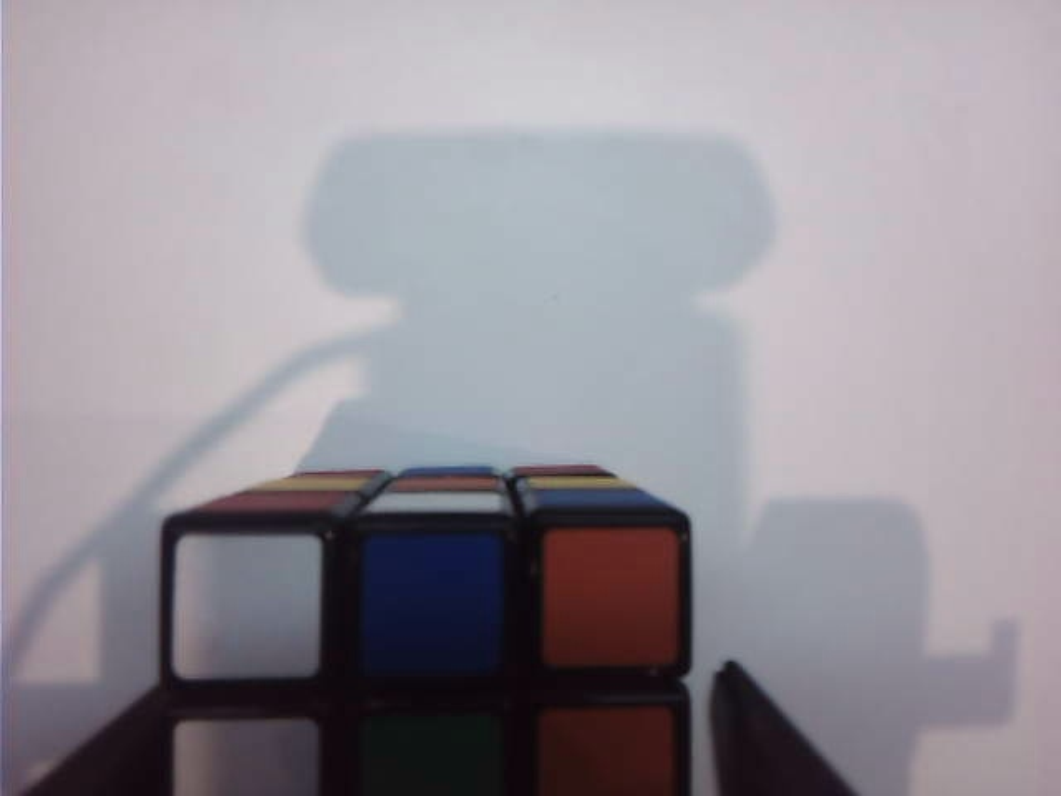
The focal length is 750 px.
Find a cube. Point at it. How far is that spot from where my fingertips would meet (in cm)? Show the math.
Where the fingertips would meet: at (469, 689), depth ~ 9.6 cm
Cube: at (609, 546), depth ~ 8.1 cm
Ahead = object depth - fingertip depth = 8.1 - 9.6 = -1.5 cm
Right of the fingertips ~ 1.6 cm
Down from the fingertips ~ -2.1 cm
Total distance = sqrt(ahead**2 + right**2 + down**2) = sqrt((-1.5)**2 + 1.6**2 + (-2.1)**2) = 3.0 cm
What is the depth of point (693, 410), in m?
0.143
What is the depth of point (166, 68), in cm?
13.5
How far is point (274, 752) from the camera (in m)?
0.078
